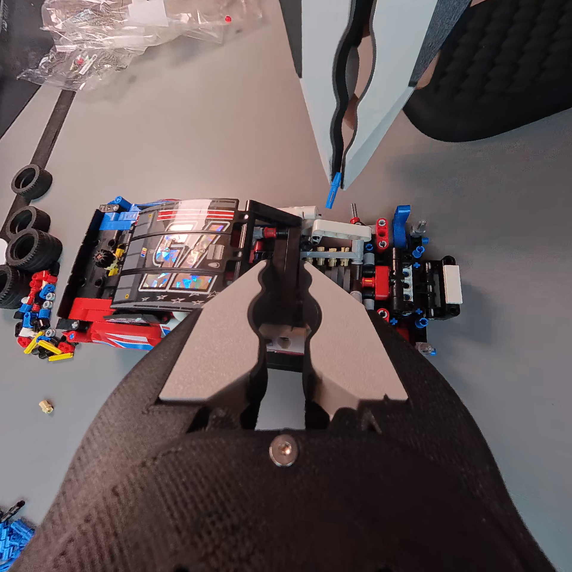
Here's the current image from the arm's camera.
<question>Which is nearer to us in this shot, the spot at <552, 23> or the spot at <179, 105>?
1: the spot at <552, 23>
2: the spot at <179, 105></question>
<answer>1</answer>
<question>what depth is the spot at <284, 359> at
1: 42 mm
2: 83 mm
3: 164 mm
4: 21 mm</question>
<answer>3</answer>
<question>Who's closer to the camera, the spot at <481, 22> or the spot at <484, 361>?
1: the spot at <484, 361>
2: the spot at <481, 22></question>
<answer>1</answer>
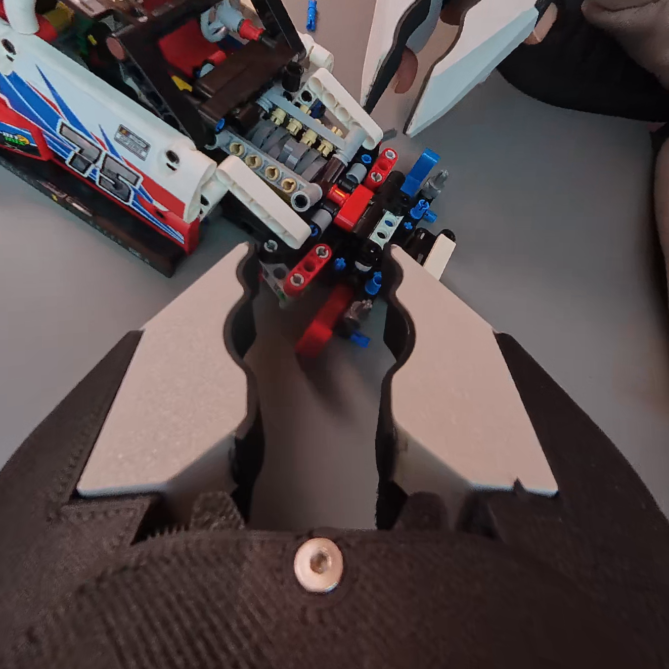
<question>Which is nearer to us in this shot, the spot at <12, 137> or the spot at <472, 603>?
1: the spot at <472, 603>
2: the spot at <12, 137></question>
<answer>1</answer>
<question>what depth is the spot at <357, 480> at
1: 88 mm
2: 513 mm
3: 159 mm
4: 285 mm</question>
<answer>3</answer>
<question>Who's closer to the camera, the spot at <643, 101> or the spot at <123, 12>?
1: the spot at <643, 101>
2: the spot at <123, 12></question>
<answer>2</answer>
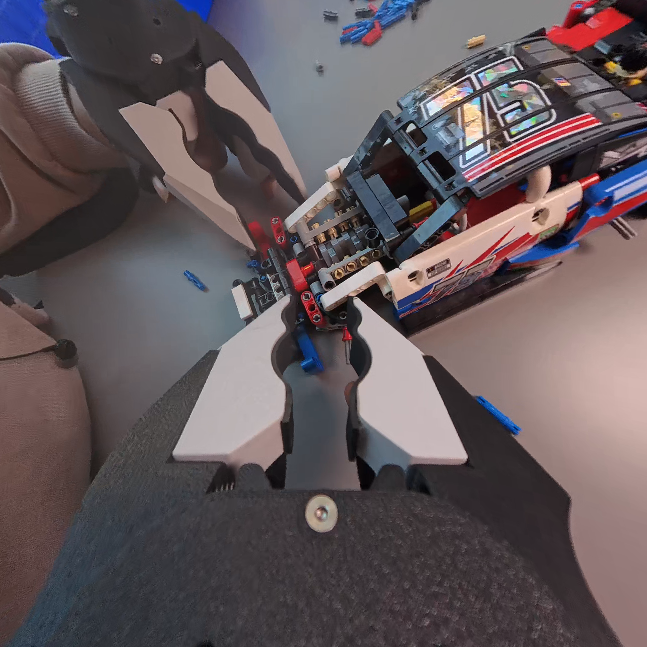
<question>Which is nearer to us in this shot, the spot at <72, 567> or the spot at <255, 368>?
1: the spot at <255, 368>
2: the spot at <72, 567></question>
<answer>2</answer>
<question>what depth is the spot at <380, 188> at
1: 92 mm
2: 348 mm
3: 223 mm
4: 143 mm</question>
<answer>4</answer>
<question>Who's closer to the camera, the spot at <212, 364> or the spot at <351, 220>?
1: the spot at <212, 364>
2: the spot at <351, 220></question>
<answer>1</answer>
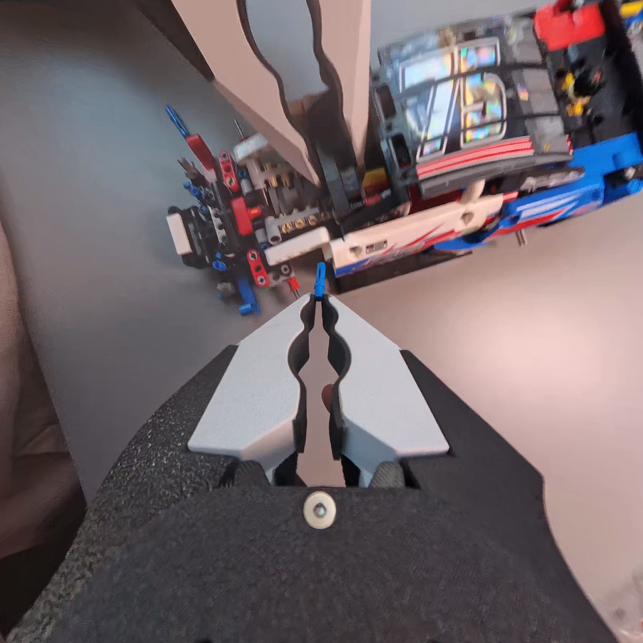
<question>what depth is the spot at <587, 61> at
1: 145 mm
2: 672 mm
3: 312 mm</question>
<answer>1</answer>
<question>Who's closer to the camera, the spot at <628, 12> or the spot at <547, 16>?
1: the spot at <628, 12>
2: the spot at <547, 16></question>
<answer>2</answer>
